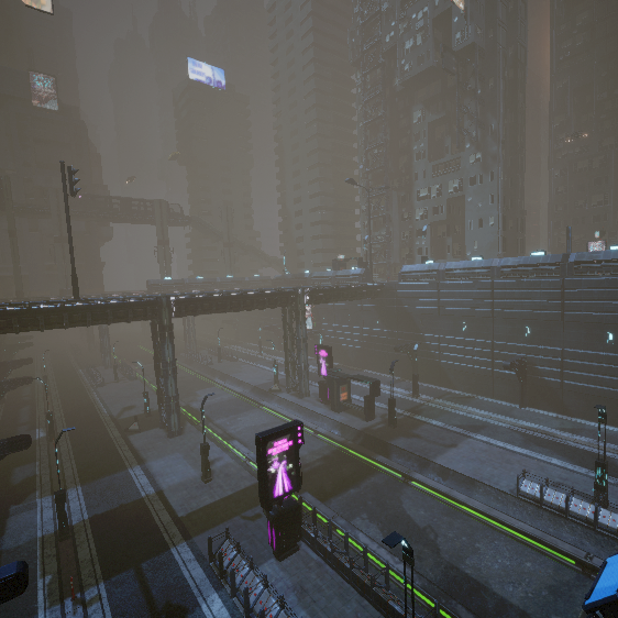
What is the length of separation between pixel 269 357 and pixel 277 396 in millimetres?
20489

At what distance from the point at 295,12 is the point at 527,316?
82.4m

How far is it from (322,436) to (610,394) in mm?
23516

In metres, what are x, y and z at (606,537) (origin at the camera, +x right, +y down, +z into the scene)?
(14.27, 10.94, 16.15)

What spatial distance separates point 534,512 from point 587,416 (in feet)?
49.4

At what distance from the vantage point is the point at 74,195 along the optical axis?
1098 inches

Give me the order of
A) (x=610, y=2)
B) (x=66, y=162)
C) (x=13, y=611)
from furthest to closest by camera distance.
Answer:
(x=66, y=162), (x=610, y=2), (x=13, y=611)

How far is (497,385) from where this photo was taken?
3430 centimetres

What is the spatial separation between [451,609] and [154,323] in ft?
91.3

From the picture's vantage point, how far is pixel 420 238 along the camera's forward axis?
184 ft

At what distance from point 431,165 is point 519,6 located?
75.1ft

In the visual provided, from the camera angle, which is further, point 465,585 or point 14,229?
point 14,229

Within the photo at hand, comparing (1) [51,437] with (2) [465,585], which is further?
(1) [51,437]

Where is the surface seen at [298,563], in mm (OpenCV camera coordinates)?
(-441, 11556, 15919)

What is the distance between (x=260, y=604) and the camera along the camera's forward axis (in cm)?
1351

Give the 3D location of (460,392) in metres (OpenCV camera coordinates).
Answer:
(16.46, 9.02, 37.38)

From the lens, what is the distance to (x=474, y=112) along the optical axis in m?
45.4

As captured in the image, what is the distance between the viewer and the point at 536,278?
30936 millimetres

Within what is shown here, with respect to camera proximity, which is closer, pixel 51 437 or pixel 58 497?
pixel 58 497

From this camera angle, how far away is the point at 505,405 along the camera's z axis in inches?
1295

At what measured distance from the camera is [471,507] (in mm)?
19520

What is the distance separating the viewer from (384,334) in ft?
149

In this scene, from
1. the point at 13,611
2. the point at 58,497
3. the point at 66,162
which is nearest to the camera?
the point at 13,611
